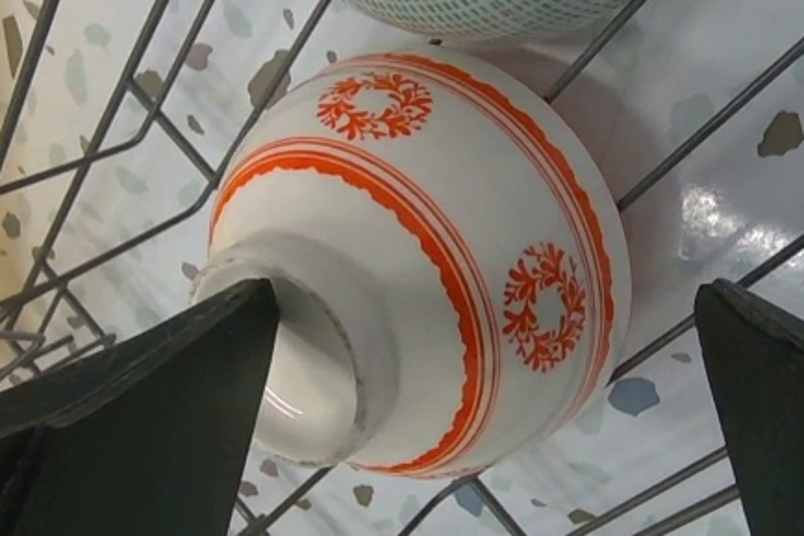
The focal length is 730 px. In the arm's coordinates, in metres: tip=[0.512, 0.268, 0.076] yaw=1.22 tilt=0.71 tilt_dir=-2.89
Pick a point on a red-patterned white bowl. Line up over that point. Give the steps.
Red-patterned white bowl: pixel (428, 223)
Spot straight below the gripper: (484, 286)
Offset right in the picture: about -0.003 m
Offset up in the picture: about 0.018 m
Picture right, in the arm's axes = (cos(yaw), sin(yaw)) = (cos(1.22), sin(1.22)) = (0.344, 0.939)
Picture up, in the arm's axes = (-sin(yaw), cos(yaw)) = (-0.939, 0.344)
Move = offset right * picture right + offset up * picture up = -0.003 * (0.344, 0.939) + 0.018 * (-0.939, 0.344) = (-0.018, 0.003) m
Goal = tip + move = (0.512, 0.268) + (-0.018, 0.003) = (0.494, 0.271) m
Distance to move = sqrt((-0.018)^2 + 0.003^2) = 0.018 m
Lined up before moving (within 0.02 m)? 0.018 < 0.02, so yes
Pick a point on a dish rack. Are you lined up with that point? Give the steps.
Dish rack: pixel (34, 353)
Spot straight below the gripper: (484, 286)
Offset right in the picture: about -0.278 m
Offset up in the picture: about -0.118 m
Picture right, in the arm's axes = (cos(yaw), sin(yaw)) = (cos(1.22), sin(1.22)) = (0.344, 0.939)
Picture up, in the arm's axes = (-sin(yaw), cos(yaw)) = (-0.939, 0.344)
Move = offset right * picture right + offset up * picture up = -0.278 * (0.344, 0.939) + (-0.118) * (-0.939, 0.344) = (0.015, -0.302) m
Goal = tip + move = (0.512, 0.268) + (0.015, -0.302) = (0.527, -0.034) m
Distance to move = sqrt(0.015^2 + (-0.302)^2) = 0.302 m
Lined up (within 0.02 m)? 0.302 >= 0.02, so no
